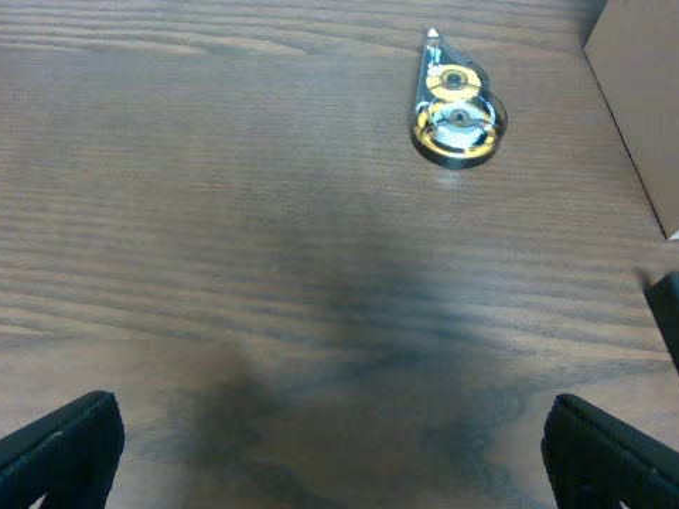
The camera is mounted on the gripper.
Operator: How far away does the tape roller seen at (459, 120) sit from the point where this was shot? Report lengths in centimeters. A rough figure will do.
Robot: Roughly 23 cm.
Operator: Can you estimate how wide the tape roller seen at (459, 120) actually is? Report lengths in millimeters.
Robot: Roughly 45 mm.
